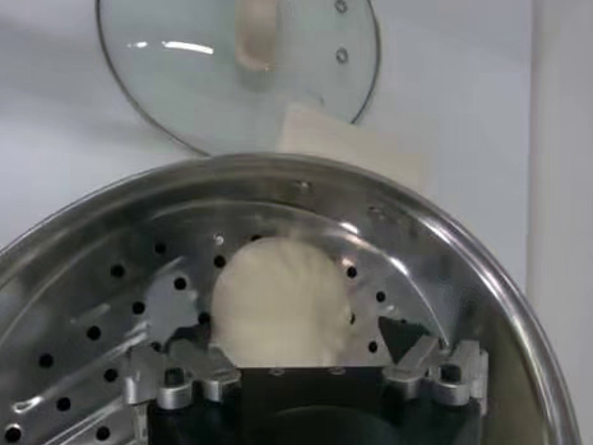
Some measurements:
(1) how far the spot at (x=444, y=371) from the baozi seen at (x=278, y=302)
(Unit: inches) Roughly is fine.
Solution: 4 in
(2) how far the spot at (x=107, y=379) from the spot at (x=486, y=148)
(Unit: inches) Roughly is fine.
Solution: 18 in
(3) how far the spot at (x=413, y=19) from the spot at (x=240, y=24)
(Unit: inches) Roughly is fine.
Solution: 9 in
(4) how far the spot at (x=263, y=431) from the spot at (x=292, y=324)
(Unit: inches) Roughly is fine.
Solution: 4 in
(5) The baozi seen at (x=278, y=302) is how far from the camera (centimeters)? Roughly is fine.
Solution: 23 cm
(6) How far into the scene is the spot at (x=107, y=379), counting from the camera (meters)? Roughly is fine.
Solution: 0.22 m
